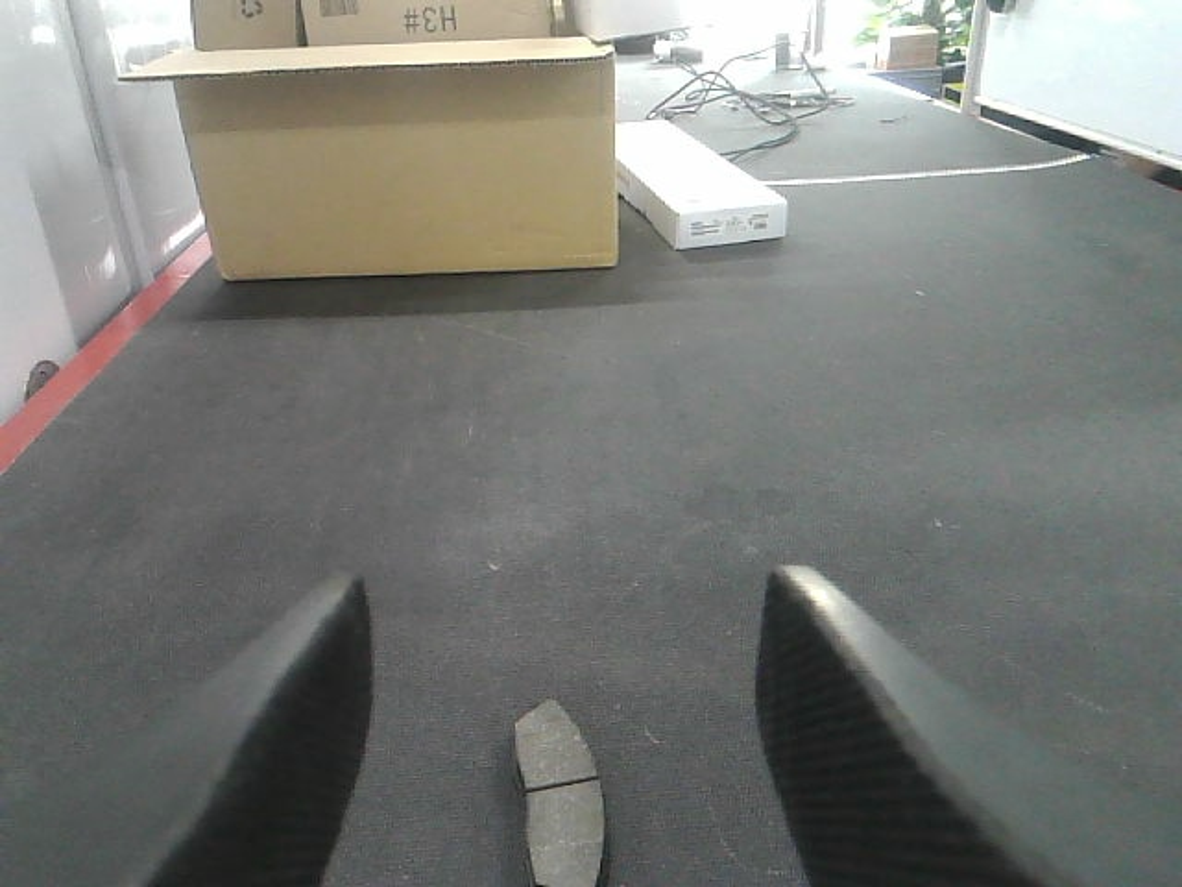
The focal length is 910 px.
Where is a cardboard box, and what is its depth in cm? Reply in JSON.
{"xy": [412, 157], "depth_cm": 97.3}
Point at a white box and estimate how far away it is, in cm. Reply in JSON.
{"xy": [687, 189], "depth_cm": 115.9}
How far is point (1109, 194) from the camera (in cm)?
120.6
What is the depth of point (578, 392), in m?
0.760
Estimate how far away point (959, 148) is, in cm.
150.3
